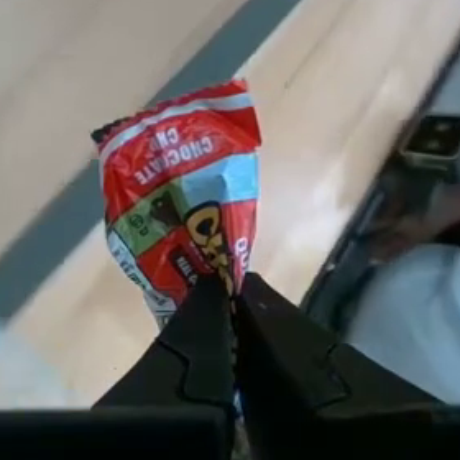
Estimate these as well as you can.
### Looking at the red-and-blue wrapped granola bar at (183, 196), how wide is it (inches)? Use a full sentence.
The physical width of the red-and-blue wrapped granola bar at (183, 196) comes out to 1.3 inches.

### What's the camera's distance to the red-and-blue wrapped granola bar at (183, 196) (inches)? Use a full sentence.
Looking through the camera, the red-and-blue wrapped granola bar at (183, 196) is about 4.1 inches away.

